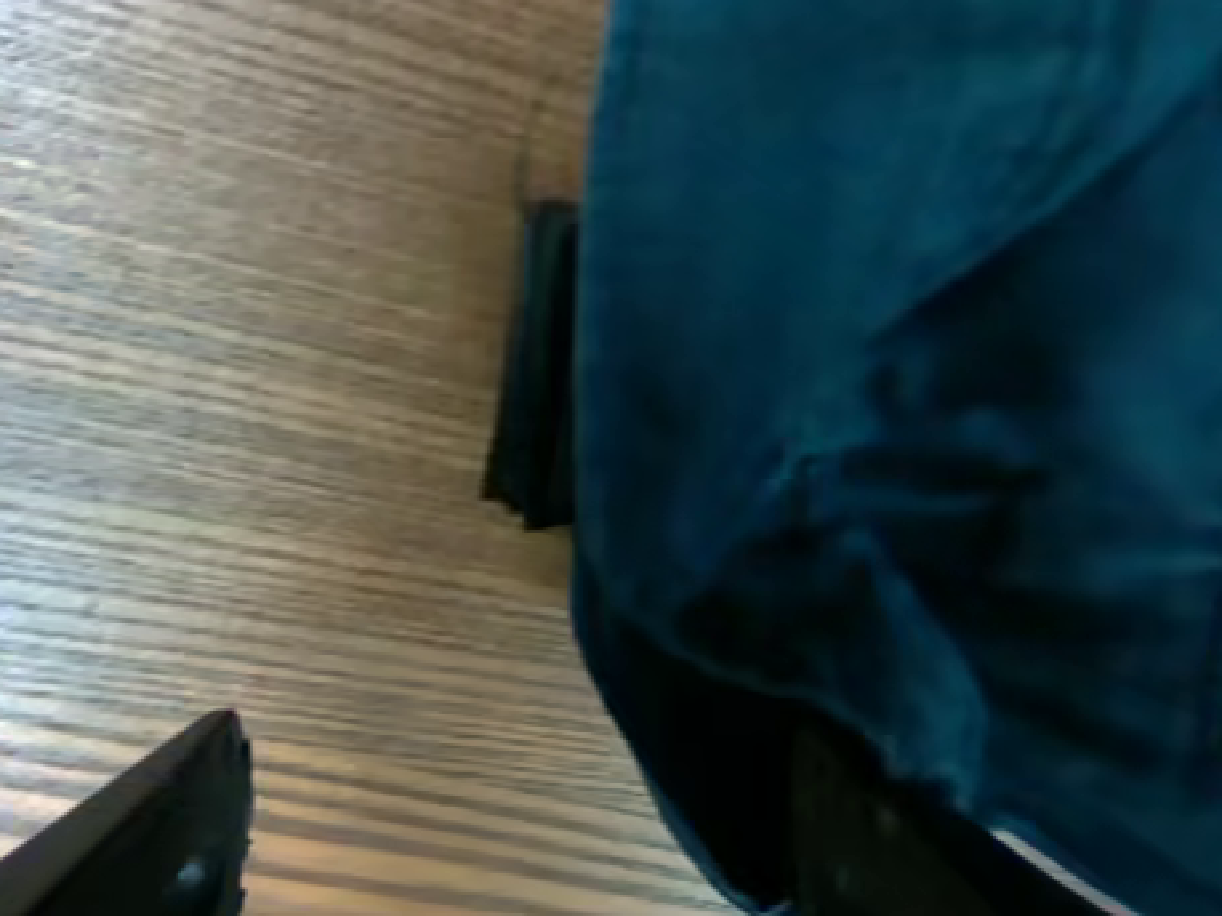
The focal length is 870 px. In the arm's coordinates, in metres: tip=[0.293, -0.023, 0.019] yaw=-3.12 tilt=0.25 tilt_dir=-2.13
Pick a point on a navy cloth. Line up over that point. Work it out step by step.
Navy cloth: at (978, 366)
Spot straight below the gripper: (488, 621)
Offset right in the image ≈ 0.065 m
Offset up in the image ≈ 0.040 m
Image right, in the arm's axes = (cos(yaw), sin(yaw)) = (cos(-3.12), sin(-3.12)) = (-1.000, -0.022)
Image up, in the arm's axes = (-sin(yaw), cos(yaw)) = (0.022, -1.000)
Move = offset right × image right + offset up × image up = 0.065 × (-1.000, -0.022) + 0.040 × (0.022, -1.000) = (-0.064, -0.041) m
New position = tip + move = (0.293, -0.023) + (-0.064, -0.041) = (0.229, -0.064) m
Distance to move = √((-0.064)² + (-0.041)²) = 0.076 m
Lined up to begin with (within 0.02 m)? 0.076 ≥ 0.02, so no
